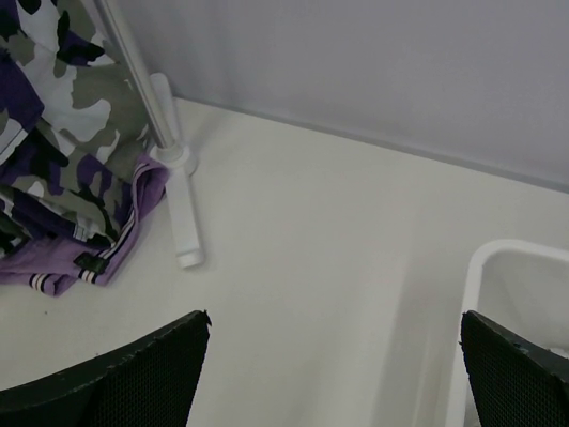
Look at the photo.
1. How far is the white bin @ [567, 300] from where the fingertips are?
0.318m.
